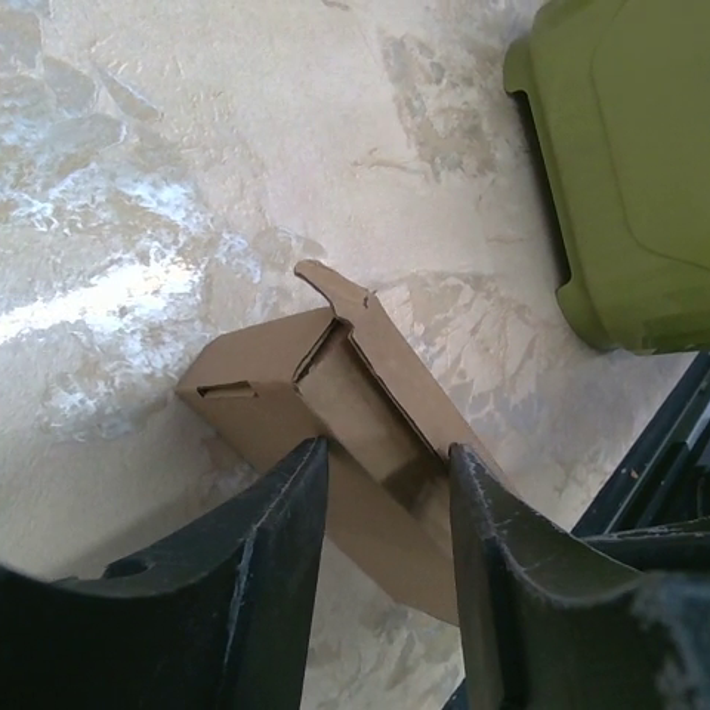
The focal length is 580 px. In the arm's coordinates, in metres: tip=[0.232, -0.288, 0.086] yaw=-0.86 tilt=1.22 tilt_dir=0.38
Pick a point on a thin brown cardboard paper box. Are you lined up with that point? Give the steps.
Thin brown cardboard paper box: pixel (332, 373)
Going straight down, the gripper lands at: (387, 454)
Error right in the picture ≈ -0.020 m
Error up in the picture ≈ 0.018 m
Picture right, in the arm's axes = (cos(yaw), sin(yaw)) = (cos(-0.86), sin(-0.86)) = (0.652, -0.758)
Picture up, in the arm's axes = (-sin(yaw), cos(yaw)) = (0.758, 0.652)
Move = error right · picture right + error up · picture up = -0.020 · (0.652, -0.758) + 0.018 · (0.758, 0.652) = (0.001, 0.027) m
New position = tip + move = (0.232, -0.288) + (0.001, 0.027) = (0.233, -0.261) m
Distance to move = √(0.001² + 0.027²) = 0.027 m
Lined up (within 0.02 m)? 0.027 ≥ 0.02, so no
